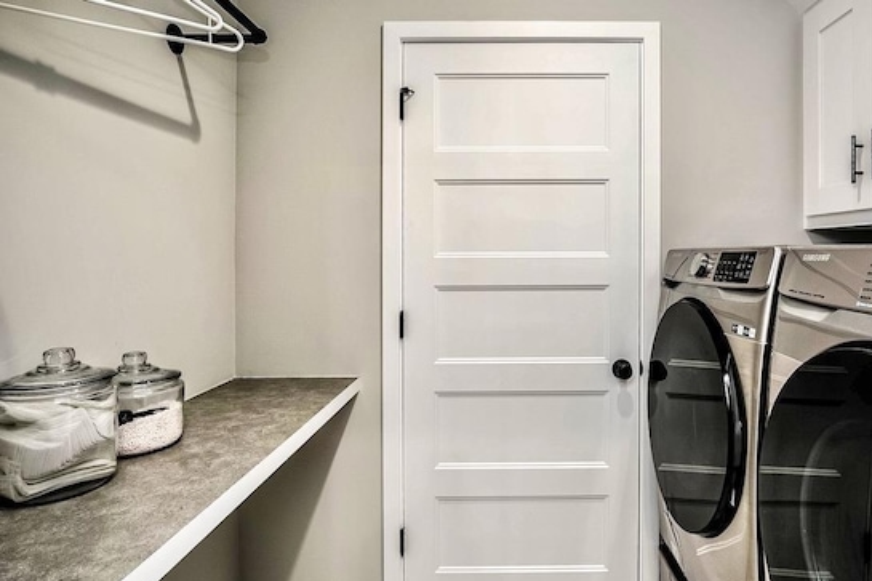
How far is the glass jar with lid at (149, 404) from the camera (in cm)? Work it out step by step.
Endpoints: (142, 351), (146, 454)
Real span ≈ 20.4 cm
Apparent span = √((146 − 142)² + (454 − 351)²) = 103 px
Focal length ≈ 640 px
Distance = focal length × real span / apparent span = 640 × 20.4 / 103 = 126.8 cm
